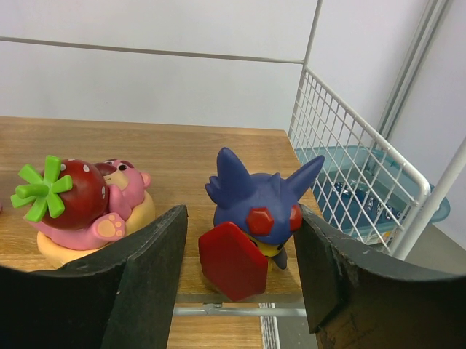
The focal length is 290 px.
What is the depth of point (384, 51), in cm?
61.8
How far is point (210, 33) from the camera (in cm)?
48.9
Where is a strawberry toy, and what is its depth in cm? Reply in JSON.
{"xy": [68, 195], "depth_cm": 11.3}
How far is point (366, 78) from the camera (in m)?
0.645
